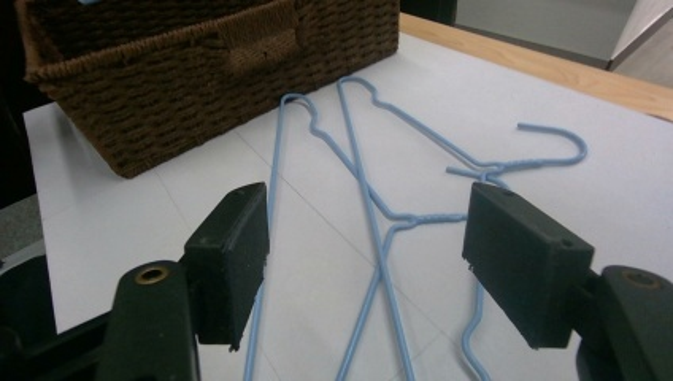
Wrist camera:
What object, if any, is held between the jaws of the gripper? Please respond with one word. Nothing
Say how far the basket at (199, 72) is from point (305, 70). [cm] 12.2 centimetres.
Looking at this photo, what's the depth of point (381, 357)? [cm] 20.3 centimetres.
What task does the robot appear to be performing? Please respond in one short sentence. The robot appears to be reaching for blue wire hangers on a white surface, perhaps to pick one up.
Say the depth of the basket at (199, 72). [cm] 32.8 centimetres.
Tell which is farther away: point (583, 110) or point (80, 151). Point (80, 151).
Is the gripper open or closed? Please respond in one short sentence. The gripper is open.
